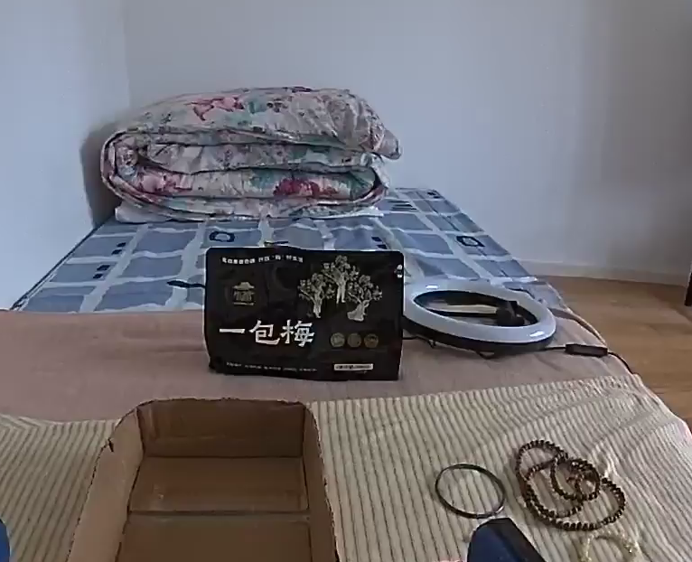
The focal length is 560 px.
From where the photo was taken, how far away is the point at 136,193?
1.319m

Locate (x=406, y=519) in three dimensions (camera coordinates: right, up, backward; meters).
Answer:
(0.058, -0.201, -0.448)

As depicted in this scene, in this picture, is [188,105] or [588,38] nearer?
[188,105]

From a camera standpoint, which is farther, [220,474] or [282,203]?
[282,203]

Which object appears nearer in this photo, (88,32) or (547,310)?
(547,310)

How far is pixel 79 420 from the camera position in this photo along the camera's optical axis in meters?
0.540

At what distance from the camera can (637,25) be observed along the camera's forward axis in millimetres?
1793

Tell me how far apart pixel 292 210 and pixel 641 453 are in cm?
106.6

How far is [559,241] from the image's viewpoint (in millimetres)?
2087

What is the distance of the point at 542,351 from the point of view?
77.0cm

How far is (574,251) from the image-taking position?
2.107m

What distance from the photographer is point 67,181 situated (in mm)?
1162

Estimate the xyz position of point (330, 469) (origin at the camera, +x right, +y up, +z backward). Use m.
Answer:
(-0.012, -0.176, -0.505)

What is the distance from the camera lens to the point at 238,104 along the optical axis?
1323 mm

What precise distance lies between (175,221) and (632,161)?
1.738 metres

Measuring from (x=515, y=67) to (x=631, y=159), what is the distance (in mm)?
607

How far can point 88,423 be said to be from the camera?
0.531 metres

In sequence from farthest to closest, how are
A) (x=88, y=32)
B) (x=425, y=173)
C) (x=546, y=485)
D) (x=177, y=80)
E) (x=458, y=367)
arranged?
1. (x=425, y=173)
2. (x=177, y=80)
3. (x=88, y=32)
4. (x=458, y=367)
5. (x=546, y=485)

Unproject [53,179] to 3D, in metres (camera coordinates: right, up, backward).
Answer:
(-0.618, 0.239, -1.077)

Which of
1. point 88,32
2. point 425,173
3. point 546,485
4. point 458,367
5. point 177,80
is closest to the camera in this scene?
point 546,485

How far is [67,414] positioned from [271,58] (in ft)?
4.890

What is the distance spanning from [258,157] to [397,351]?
858 mm

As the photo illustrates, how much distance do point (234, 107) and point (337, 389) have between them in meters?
0.914
